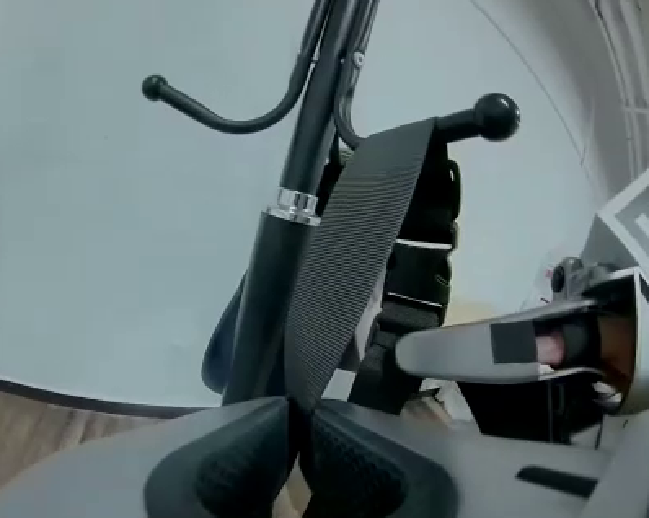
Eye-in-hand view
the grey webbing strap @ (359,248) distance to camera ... 109 mm
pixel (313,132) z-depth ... 172 mm
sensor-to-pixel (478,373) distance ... 102 mm
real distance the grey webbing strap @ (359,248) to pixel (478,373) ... 83 mm
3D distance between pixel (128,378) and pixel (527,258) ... 2611 mm
